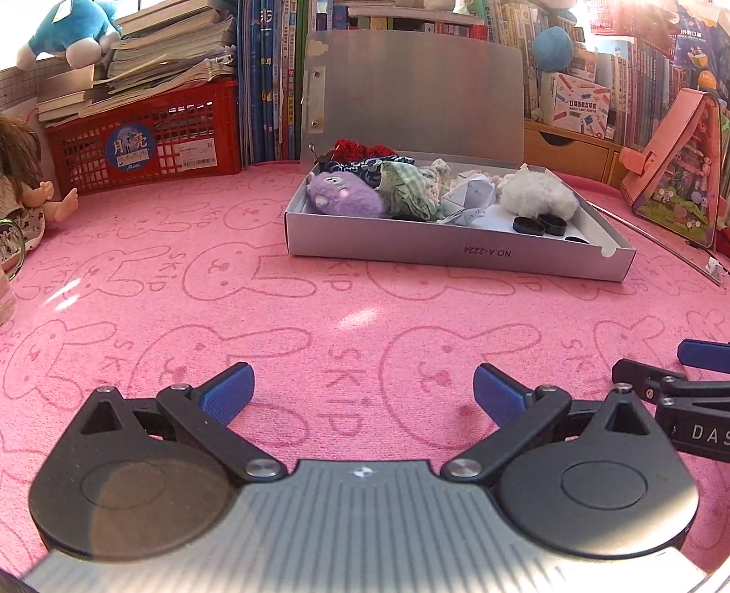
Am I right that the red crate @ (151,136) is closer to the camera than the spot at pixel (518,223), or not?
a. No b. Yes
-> a. No
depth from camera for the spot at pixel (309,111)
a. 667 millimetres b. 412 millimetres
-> b. 412 millimetres
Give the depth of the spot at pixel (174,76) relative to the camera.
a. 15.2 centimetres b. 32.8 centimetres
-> b. 32.8 centimetres
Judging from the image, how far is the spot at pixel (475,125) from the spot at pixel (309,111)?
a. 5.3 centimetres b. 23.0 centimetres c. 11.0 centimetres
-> b. 23.0 centimetres
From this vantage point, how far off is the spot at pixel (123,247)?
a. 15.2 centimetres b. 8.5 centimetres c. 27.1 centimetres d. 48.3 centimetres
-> c. 27.1 centimetres
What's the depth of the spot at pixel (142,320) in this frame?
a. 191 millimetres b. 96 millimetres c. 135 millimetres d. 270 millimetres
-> a. 191 millimetres
